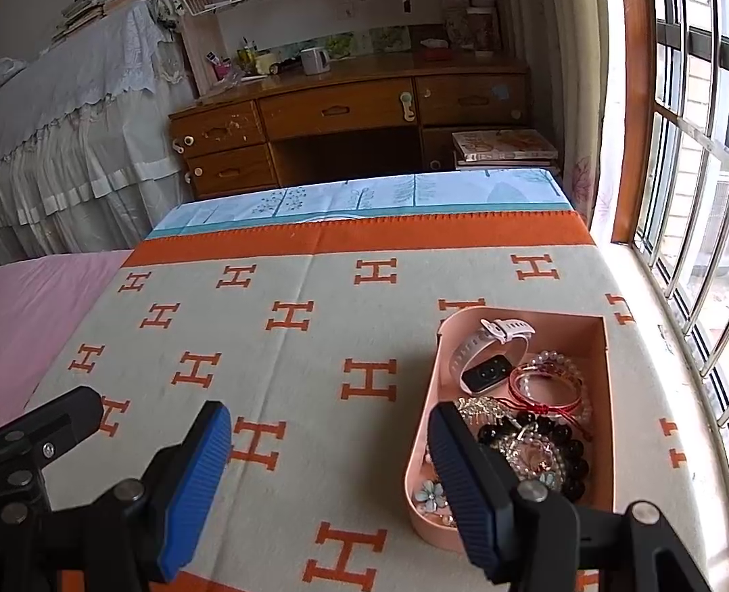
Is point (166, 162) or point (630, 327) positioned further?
point (166, 162)

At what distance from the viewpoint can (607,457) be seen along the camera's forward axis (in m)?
0.21

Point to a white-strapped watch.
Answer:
(490, 350)

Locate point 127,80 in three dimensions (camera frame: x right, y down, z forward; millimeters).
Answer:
(-851, -804, 1186)

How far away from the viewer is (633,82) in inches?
28.14

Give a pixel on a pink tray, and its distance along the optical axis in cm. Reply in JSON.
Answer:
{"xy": [600, 377], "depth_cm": 26.7}

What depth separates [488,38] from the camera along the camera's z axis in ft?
3.75

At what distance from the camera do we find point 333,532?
245mm

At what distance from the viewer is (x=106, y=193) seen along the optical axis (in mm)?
1335

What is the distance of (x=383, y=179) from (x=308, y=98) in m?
0.70

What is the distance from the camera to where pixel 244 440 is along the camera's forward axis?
312 millimetres

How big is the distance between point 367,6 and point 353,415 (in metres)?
1.64

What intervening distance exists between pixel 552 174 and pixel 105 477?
1.05m

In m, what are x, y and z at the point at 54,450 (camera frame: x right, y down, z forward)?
(-0.102, 0.052, 0.102)

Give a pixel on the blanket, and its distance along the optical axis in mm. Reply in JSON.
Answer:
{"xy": [301, 417], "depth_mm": 323}

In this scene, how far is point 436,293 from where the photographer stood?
0.42 m

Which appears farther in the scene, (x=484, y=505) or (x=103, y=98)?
(x=103, y=98)

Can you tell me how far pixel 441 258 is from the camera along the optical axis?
460 mm

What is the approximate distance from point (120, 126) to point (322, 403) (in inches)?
55.09

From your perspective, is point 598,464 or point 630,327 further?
point 630,327
